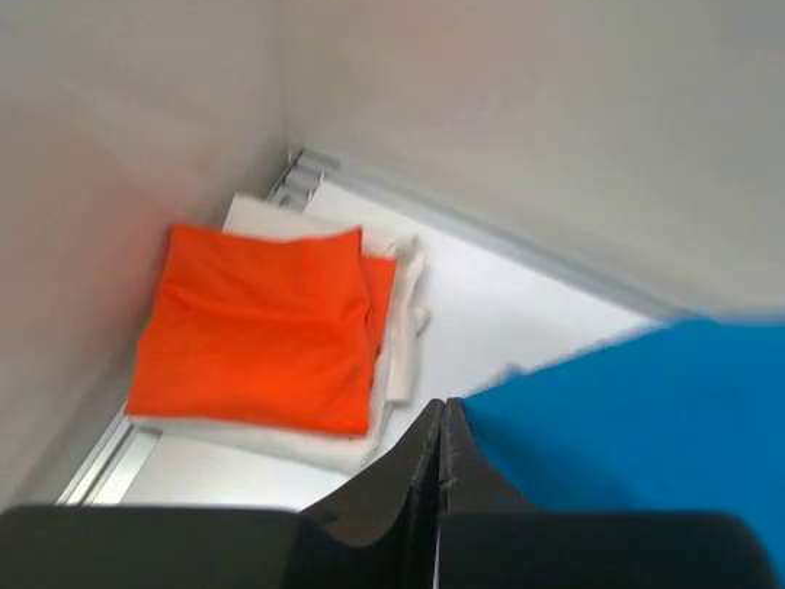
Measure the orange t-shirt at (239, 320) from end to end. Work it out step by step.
Real span: about 19.6 cm
Opposite edges: (153, 312), (382, 334)
Apparent span = sqrt((382 - 153)^2 + (334 - 312)^2) = 230 px
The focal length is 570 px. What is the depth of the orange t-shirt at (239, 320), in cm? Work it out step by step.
Depth = focal length * real span / apparent span = 570 * 19.6 / 230 = 48.6 cm
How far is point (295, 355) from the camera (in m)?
0.49
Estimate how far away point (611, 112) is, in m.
0.50
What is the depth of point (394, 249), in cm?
57.4
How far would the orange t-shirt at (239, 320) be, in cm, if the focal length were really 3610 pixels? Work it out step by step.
Depth = focal length * real span / apparent span = 3610 * 19.6 / 230 = 307.6 cm
